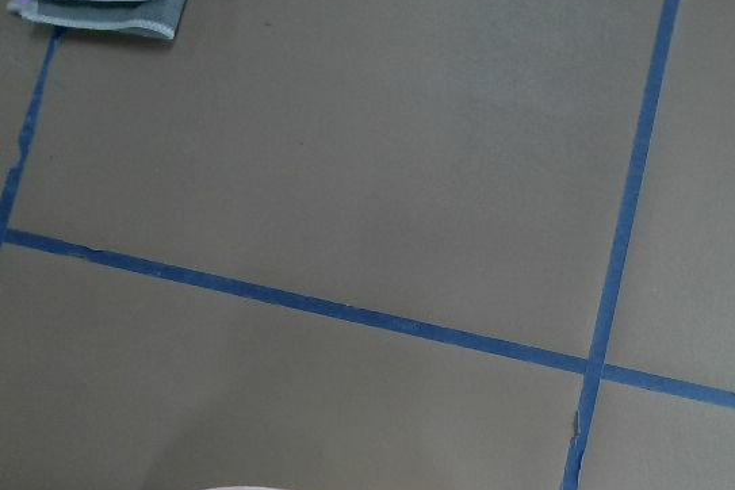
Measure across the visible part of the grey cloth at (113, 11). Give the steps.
Physical span ≈ 10.8 cm
Edges: (19, 11), (182, 11)
Span in pixels = 182 - 19 = 163 px
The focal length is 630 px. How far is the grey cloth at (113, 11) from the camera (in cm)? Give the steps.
Depth = focal length * physical span / span in pixels = 630 * 10.8 / 163 = 41.7 cm
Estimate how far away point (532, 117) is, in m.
0.415
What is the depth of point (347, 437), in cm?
39.7
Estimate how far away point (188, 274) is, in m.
0.410
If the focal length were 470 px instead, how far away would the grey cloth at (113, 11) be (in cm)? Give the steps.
Depth = focal length * physical span / span in pixels = 470 * 10.8 / 163 = 31.1 cm
